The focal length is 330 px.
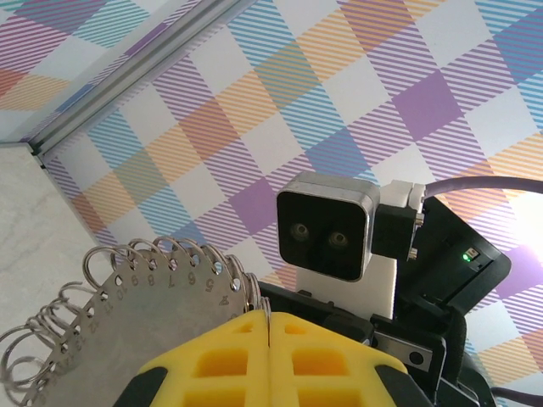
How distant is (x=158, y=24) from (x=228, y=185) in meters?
0.30

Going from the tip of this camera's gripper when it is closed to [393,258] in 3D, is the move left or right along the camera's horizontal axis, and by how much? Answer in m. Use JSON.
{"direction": "right", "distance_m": 0.054}

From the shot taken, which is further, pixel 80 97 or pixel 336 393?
pixel 80 97

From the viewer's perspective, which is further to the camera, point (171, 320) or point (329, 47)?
point (329, 47)

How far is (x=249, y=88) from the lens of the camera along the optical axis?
60.6cm

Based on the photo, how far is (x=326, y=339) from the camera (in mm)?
73

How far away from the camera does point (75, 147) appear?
26.78 inches

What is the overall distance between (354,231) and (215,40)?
563 mm

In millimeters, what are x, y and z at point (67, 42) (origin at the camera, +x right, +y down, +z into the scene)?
(-273, -222, 452)

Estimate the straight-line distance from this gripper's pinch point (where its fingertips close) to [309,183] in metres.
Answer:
0.07

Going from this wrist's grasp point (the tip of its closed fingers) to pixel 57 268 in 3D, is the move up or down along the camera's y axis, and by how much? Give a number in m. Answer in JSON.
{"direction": "down", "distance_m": 0.069}

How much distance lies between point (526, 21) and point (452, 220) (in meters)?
0.52

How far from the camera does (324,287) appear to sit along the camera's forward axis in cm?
17.5

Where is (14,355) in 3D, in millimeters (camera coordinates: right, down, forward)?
(-322, 194, 422)

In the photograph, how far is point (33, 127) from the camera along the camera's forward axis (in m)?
0.61

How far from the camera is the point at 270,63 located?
0.59 meters

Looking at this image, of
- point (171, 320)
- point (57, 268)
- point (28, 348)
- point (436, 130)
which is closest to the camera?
point (171, 320)

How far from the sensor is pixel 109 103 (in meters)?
0.64

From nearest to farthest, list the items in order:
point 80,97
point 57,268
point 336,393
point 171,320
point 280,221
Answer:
point 336,393, point 171,320, point 280,221, point 57,268, point 80,97

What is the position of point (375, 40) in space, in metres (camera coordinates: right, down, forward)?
(0.183, -0.277, 0.556)

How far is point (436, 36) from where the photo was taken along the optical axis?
21.29 inches

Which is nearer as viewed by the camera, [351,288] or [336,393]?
[336,393]

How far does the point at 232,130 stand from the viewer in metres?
0.63

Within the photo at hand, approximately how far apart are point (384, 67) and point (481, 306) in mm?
488

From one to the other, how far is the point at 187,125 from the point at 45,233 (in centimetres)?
30.8

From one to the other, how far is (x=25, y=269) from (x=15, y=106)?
0.26 m

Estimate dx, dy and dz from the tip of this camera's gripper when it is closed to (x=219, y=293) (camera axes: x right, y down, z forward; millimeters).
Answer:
(-19, -1, 34)
